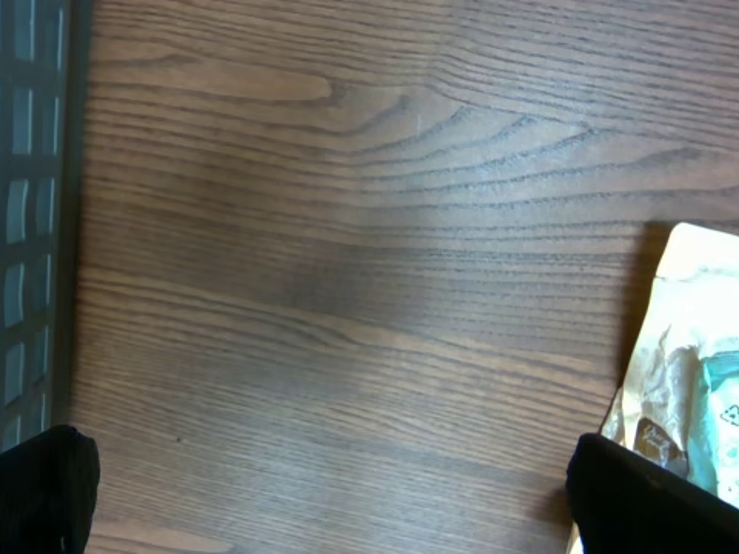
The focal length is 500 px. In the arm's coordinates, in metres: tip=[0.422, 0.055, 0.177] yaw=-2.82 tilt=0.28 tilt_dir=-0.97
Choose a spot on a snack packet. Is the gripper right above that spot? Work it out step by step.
Snack packet: pixel (733, 294)
Going straight down, the gripper lands at: (351, 278)
Error right in the picture ≈ 0.186 m
Error up in the picture ≈ 0.001 m
Picture right, in the arm's axes = (cos(yaw), sin(yaw)) = (cos(-2.82), sin(-2.82)) = (-0.949, -0.316)
Picture up, in the arm's axes = (-sin(yaw), cos(yaw)) = (0.316, -0.949)
Move = error right * picture right + error up * picture up = 0.186 * (-0.949, -0.316) + 0.001 * (0.316, -0.949) = (-0.176, -0.060) m
Target = tip + move = (0.422, 0.055) + (-0.176, -0.060) = (0.246, -0.005) m
Distance to move = sqrt((-0.176)^2 + (-0.060)^2) = 0.186 m
Lined up (within 0.02 m)? 0.186 >= 0.02, so no
